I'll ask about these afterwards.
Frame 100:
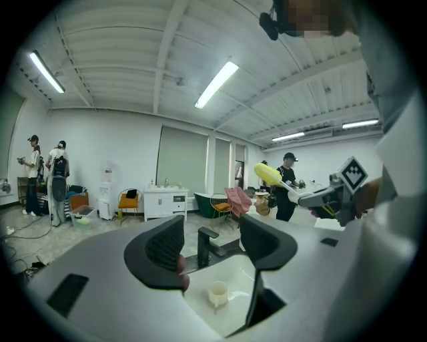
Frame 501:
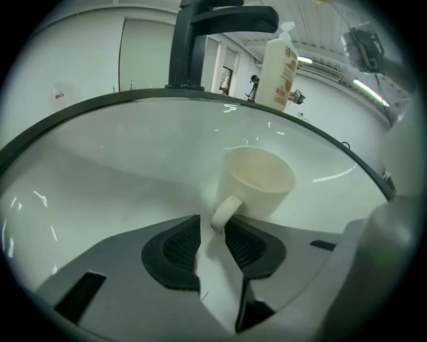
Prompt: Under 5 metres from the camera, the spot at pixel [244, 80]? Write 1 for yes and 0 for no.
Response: 1

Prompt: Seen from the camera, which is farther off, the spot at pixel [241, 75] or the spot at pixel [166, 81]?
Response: The spot at pixel [241, 75] is further away.

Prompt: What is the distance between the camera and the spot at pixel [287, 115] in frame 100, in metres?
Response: 2.23 metres, roughly.

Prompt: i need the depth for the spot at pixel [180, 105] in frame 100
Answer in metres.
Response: About 2.31 metres.

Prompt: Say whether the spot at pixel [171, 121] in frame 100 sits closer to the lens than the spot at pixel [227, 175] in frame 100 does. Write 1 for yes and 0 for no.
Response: 1

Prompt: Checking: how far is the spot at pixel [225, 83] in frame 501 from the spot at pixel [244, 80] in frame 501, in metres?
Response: Around 0.87 metres.

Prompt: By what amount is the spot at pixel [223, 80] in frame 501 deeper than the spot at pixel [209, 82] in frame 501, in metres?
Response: Something like 0.38 metres.

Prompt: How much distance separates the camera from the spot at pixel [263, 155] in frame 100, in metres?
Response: Maybe 4.85 metres.

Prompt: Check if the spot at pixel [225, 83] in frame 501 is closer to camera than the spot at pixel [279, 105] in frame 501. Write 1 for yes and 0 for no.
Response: 0

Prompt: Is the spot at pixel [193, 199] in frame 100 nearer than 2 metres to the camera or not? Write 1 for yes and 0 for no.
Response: 0

